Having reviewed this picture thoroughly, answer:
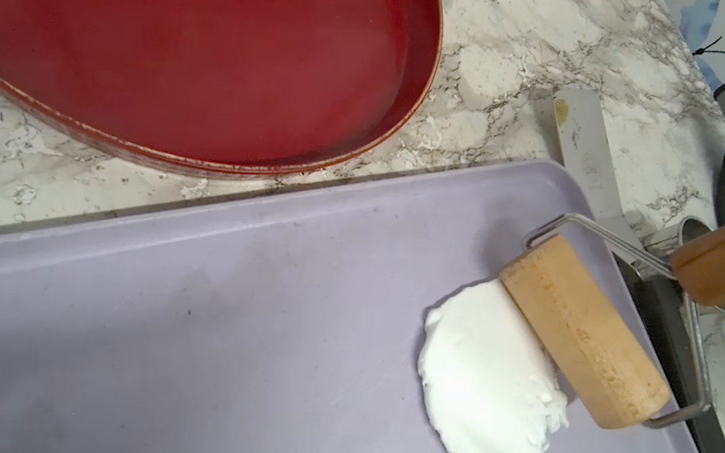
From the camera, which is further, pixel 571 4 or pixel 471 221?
pixel 571 4

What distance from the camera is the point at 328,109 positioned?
25.9cm

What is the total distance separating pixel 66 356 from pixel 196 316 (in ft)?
0.160

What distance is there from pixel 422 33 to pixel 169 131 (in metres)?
0.179

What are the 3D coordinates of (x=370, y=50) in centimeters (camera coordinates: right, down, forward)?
(0.4, -10.4, 29.3)

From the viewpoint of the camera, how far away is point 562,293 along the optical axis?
0.820 feet

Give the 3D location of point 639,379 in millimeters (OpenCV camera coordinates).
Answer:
(139, 73, 240)

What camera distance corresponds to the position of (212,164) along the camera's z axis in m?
0.183

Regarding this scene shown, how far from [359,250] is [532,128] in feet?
0.656

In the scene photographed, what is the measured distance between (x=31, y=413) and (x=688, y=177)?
0.548 m

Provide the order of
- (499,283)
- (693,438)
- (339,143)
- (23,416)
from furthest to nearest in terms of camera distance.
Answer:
(693,438) > (499,283) > (339,143) > (23,416)

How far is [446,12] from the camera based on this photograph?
0.359 meters

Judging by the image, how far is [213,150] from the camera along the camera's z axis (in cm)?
21.3

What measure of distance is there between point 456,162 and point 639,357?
14.4 centimetres

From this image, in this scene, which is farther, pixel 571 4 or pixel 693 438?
pixel 571 4

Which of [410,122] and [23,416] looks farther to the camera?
[410,122]

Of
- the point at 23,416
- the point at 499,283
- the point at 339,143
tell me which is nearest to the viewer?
the point at 23,416

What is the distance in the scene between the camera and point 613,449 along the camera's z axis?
28.2 centimetres

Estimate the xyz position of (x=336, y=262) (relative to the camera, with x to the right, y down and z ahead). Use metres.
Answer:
(-0.014, 0.018, 0.227)

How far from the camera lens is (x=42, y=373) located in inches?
5.85

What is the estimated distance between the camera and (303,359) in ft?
0.659

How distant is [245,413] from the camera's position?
0.180m

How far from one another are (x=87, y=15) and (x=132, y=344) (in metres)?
0.145
